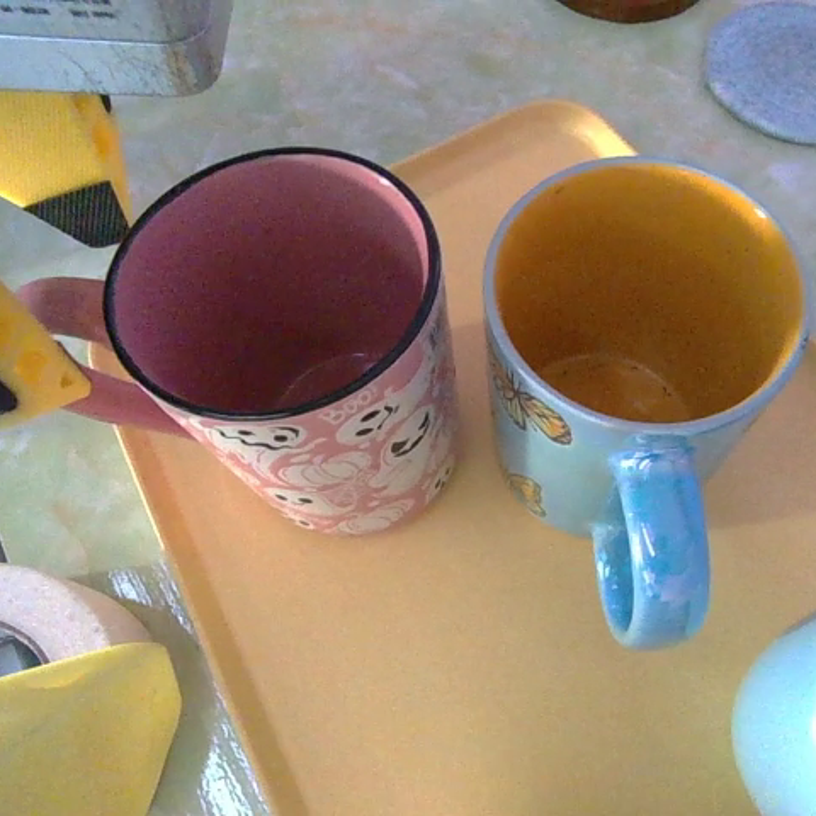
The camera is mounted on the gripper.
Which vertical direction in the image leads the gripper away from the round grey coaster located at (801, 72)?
Down.
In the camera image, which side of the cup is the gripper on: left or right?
Right.
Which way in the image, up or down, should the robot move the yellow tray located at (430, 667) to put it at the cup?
Up.
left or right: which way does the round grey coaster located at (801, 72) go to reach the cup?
Left.
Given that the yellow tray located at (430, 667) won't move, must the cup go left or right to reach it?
Right.
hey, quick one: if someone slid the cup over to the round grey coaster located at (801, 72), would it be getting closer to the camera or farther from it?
Farther.
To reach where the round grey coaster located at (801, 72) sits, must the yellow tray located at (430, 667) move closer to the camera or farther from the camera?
Farther.
